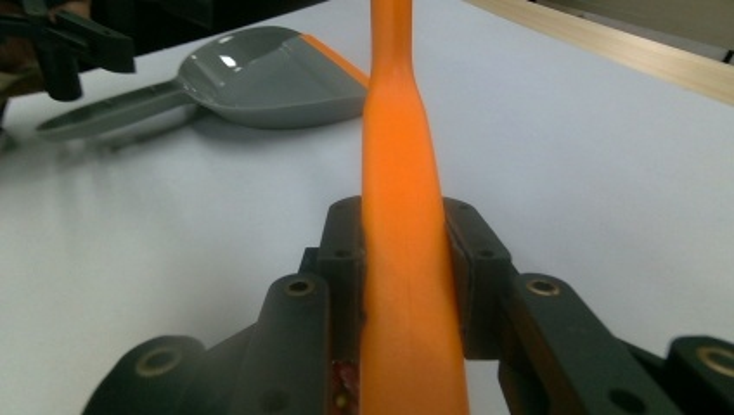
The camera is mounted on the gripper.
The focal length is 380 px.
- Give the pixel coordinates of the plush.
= Not in frame
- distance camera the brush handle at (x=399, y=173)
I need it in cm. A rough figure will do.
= 9
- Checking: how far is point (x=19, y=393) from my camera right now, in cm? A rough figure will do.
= 18
